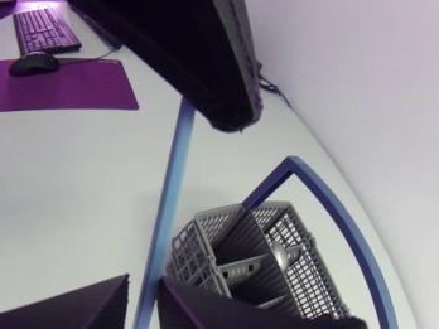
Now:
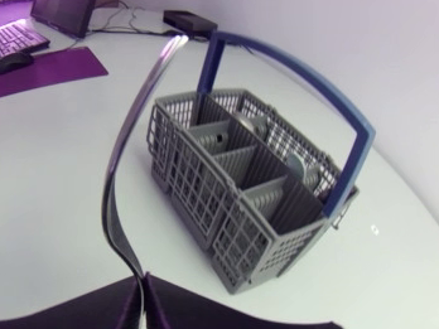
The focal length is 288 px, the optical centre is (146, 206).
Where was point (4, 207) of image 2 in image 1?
[2, 276]
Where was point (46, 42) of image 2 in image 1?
[76, 44]
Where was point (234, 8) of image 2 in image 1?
[283, 52]
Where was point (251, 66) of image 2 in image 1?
[286, 129]
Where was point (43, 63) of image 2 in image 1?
[69, 73]
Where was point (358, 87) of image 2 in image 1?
[389, 184]
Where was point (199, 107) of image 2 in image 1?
[237, 222]
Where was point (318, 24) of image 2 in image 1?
[369, 104]
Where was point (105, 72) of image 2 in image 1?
[135, 105]
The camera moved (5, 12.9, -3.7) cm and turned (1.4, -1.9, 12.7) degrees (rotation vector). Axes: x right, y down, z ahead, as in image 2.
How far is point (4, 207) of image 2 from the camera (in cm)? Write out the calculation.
Same point in image 1: (2, 276)
Lens distortion: too large to triangulate
Depth ≈ 35.6 cm
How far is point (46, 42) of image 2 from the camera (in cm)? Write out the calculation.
Same point in image 1: (76, 44)
Lens distortion: too large to triangulate
Depth ≈ 74.6 cm
